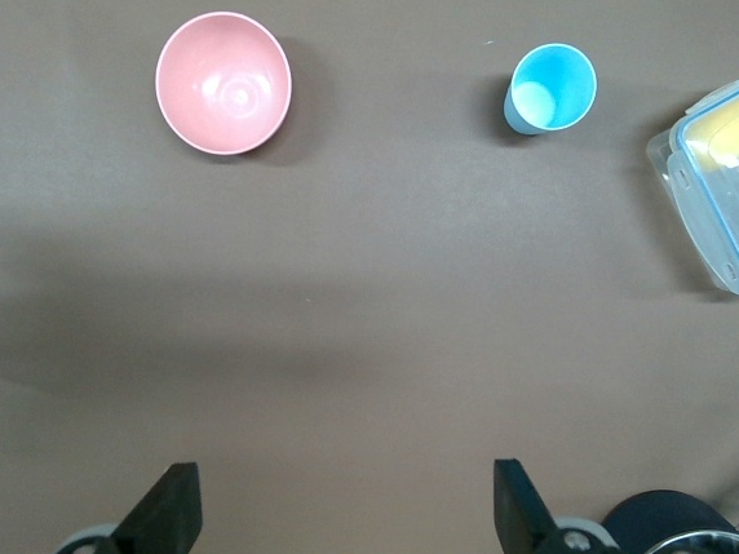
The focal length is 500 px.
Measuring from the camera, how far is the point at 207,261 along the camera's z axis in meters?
0.567

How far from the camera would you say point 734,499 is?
0.558 meters

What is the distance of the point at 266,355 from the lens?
574 millimetres

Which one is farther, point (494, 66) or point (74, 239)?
point (74, 239)

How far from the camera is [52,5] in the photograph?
21.62 inches

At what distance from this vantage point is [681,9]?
51.0 centimetres

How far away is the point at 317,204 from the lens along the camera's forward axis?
1.815 ft

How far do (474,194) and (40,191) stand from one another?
1.596 feet

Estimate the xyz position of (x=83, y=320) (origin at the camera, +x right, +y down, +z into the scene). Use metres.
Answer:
(-0.332, 0.051, 0.583)

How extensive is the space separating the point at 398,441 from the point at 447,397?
7.7 centimetres

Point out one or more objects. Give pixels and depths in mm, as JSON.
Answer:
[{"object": "single cup", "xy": [553, 88], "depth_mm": 513}]

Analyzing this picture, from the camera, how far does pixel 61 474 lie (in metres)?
0.604

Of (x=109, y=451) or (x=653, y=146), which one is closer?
(x=653, y=146)

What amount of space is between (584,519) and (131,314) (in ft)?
1.899

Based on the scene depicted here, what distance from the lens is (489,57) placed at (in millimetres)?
527

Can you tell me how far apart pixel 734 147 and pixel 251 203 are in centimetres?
48.8

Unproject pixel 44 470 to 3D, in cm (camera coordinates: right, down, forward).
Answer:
(-39.3, 23.5, 60.5)

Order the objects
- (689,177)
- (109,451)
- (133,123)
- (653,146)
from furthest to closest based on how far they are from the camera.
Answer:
(109,451) > (133,123) > (653,146) > (689,177)
